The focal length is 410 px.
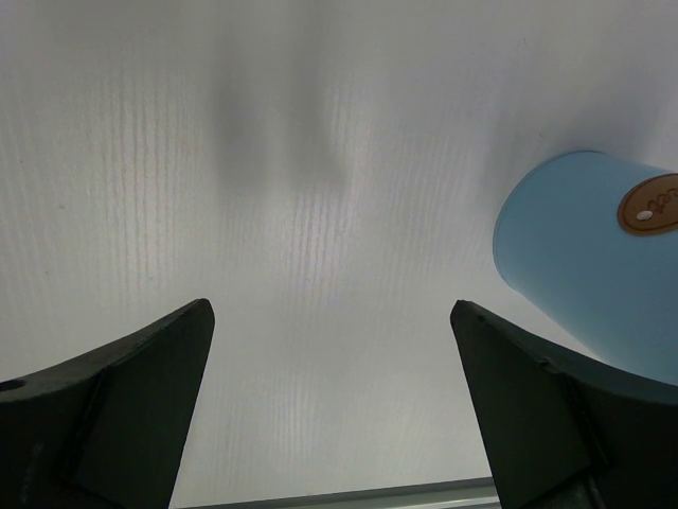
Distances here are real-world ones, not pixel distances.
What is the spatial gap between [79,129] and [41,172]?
0.03 m

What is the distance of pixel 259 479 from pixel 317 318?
151 millimetres

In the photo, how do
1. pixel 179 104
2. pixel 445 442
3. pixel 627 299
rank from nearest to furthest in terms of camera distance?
pixel 627 299
pixel 179 104
pixel 445 442

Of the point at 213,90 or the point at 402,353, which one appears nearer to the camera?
the point at 213,90

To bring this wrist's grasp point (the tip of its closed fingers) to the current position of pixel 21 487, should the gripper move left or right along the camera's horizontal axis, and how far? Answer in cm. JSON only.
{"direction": "left", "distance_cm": 4.8}

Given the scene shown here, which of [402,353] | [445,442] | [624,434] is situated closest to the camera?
[624,434]

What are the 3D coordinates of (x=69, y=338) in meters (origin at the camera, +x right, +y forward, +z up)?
(-0.160, 0.240, -0.047)

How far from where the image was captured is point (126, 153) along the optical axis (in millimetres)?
206

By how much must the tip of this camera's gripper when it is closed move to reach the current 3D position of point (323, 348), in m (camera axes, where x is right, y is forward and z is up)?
(-0.010, 0.133, -0.042)

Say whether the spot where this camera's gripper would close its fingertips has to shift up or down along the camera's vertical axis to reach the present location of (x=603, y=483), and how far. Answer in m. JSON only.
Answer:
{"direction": "down", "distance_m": 0.019}

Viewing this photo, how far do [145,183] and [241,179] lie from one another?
0.160 ft

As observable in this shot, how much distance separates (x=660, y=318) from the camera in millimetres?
168

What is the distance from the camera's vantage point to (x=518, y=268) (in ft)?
0.85

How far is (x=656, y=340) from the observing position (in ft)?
0.56

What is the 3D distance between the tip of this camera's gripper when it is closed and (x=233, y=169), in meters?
0.11

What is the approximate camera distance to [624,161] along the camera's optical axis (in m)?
0.24

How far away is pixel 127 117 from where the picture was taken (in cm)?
20.0

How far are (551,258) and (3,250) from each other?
29.3 cm

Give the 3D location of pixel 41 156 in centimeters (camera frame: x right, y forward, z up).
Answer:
(-14.6, 19.9, 5.0)

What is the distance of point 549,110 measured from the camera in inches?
9.65

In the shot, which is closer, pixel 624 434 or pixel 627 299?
pixel 624 434

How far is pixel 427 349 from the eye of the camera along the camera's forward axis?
0.30 meters

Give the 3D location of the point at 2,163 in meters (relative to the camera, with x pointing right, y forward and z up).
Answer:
(-0.163, 0.197, 0.045)

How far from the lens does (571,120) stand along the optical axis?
25.1 centimetres

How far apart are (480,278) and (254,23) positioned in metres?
0.21

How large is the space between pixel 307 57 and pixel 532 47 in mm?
126

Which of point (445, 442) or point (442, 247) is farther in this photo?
point (445, 442)
